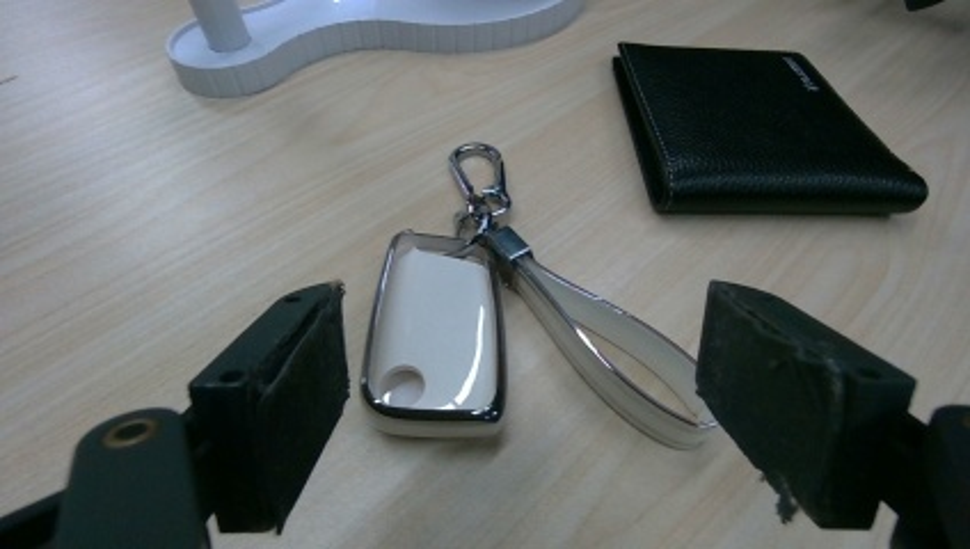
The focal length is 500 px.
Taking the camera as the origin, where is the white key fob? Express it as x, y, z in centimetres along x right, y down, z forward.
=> -1.5, 2.8, 14.0
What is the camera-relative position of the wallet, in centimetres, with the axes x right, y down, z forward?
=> 10.7, -5.2, 19.6
